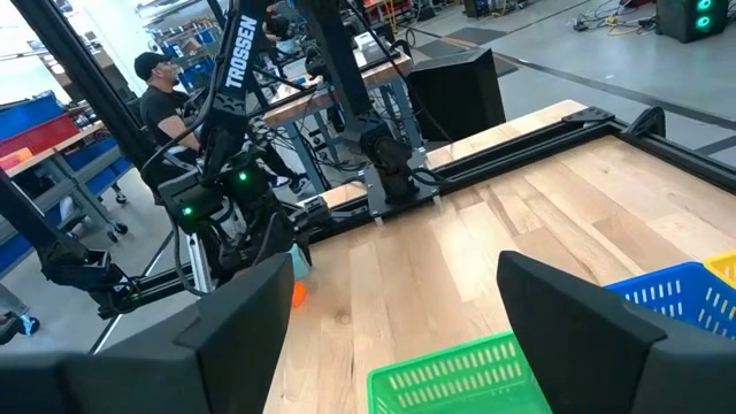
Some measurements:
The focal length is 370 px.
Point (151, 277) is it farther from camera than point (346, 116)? Yes
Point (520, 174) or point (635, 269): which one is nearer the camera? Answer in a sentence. When point (520, 174) and point (635, 269) are compared by distance to the camera, the closer is point (635, 269).
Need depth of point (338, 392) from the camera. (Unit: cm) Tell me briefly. The range from the camera to point (338, 392) is 40.1 cm.
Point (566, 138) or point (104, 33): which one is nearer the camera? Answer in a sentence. Of point (566, 138) and point (104, 33), the one in front from the camera's view is point (566, 138).
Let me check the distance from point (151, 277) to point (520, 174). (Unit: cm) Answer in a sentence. The segment joining point (151, 277) and point (520, 174) has a length of 73.4 cm.
